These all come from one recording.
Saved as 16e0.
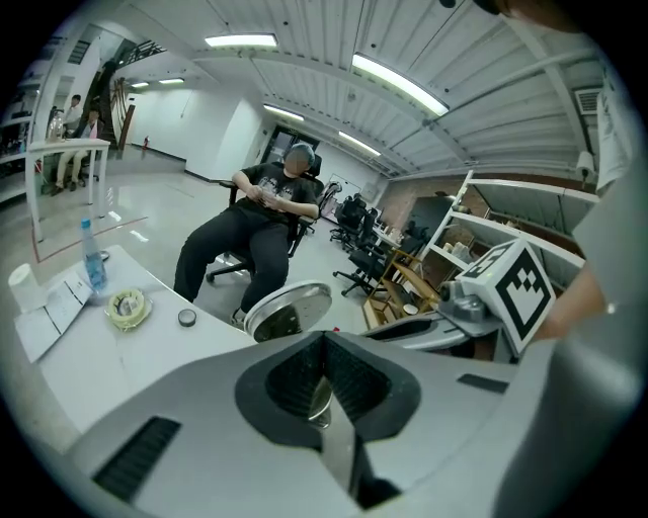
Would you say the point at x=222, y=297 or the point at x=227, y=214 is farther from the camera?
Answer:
point at x=222, y=297
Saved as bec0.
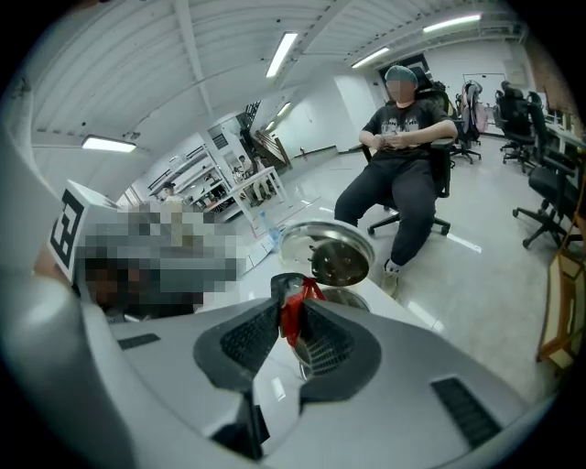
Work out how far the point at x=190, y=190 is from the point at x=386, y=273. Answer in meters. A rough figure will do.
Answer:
4.2
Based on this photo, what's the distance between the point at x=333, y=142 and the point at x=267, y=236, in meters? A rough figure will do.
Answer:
4.8
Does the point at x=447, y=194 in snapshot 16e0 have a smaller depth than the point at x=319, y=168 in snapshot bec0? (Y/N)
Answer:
Y
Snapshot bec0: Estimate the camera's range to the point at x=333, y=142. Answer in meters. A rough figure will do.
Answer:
4.2
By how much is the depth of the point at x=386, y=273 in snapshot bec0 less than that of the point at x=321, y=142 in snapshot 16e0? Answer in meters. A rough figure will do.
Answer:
3.6
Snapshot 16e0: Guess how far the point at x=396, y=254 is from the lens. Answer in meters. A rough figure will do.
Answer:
1.5
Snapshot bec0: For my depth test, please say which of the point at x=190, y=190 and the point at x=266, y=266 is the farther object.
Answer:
point at x=190, y=190
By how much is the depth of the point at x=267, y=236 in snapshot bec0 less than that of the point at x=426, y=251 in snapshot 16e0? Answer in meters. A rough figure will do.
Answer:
0.5
